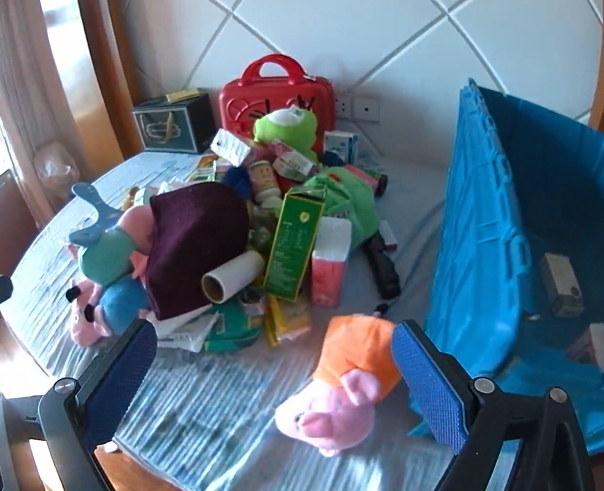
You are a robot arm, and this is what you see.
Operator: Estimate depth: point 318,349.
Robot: 0.426 m
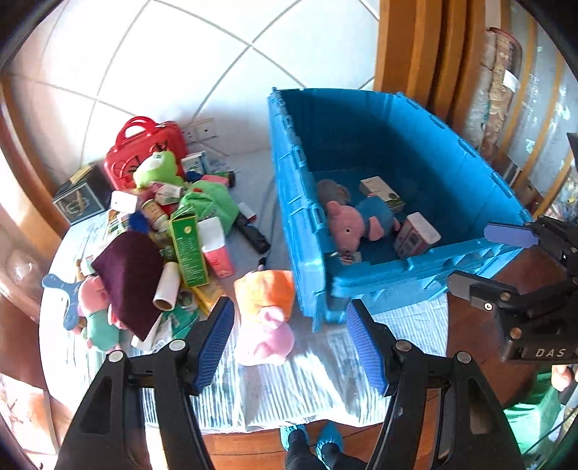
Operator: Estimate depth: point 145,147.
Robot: 0.539 m
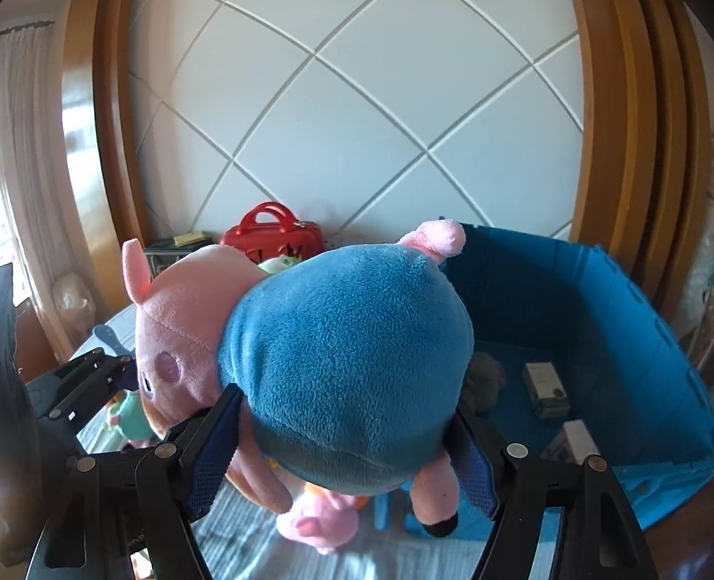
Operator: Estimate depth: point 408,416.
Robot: 0.082 m
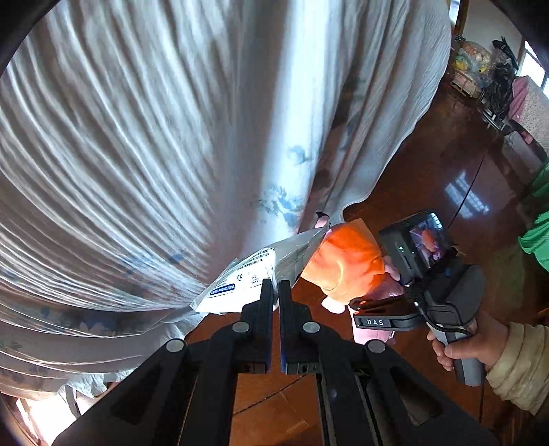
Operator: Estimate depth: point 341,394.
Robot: 0.039 m
